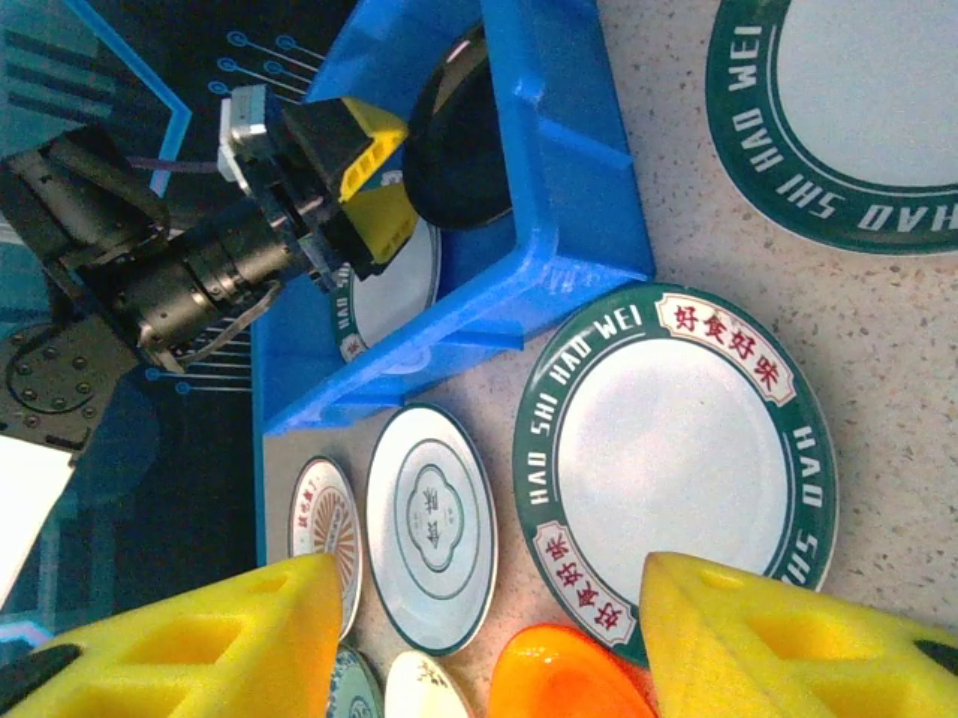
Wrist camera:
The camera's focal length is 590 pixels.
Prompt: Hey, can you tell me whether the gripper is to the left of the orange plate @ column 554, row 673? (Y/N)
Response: Y

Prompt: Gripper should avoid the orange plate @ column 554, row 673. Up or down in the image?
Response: up

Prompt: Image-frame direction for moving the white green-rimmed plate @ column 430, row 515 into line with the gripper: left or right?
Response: right

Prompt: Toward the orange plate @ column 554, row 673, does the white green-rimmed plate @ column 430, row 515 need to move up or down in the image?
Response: down

